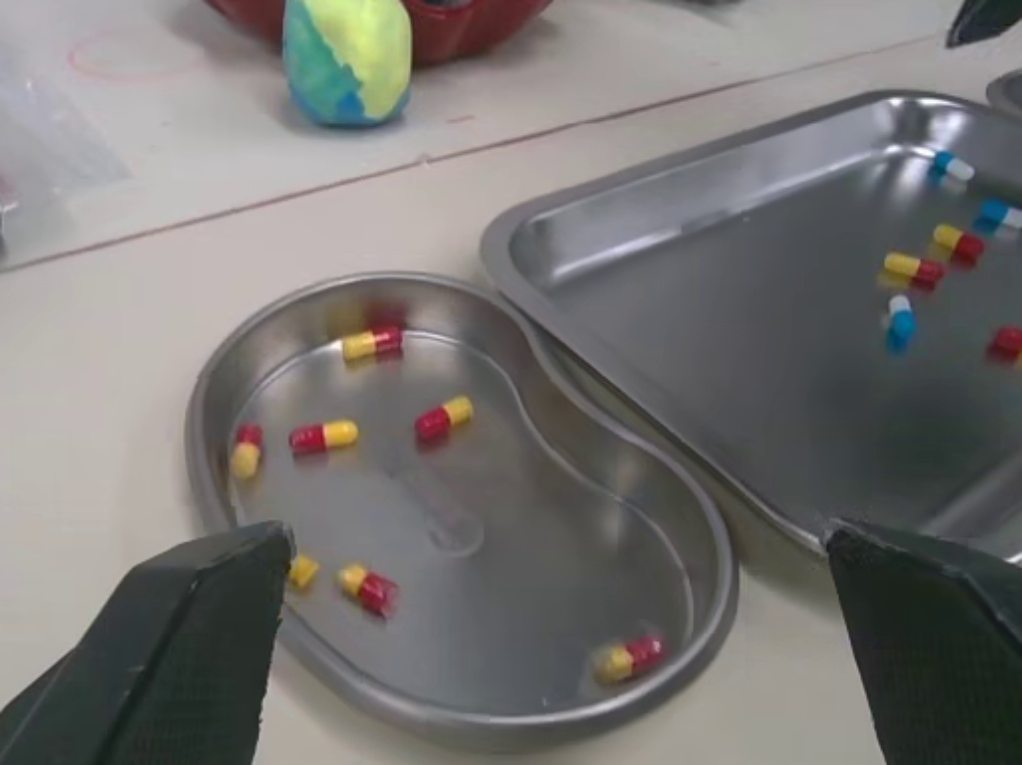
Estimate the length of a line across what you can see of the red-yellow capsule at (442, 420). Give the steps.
Real size ≈ 2.0 cm
Edges: (417, 433), (471, 406)
Apparent size = sqrt((471 - 417)^2 + (433 - 406)^2) = 60 px
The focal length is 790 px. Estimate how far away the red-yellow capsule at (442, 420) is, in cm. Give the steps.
Distance from the camera = focal length * real size / apparent size = 790 * 2.0 / 60 = 26.3 cm
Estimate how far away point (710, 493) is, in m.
0.218
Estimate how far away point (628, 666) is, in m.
0.186
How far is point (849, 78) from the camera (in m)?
0.468
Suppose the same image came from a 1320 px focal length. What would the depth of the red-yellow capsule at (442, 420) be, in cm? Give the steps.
Distance from the camera = focal length * real size / apparent size = 1320 * 2.0 / 60 = 44.0 cm
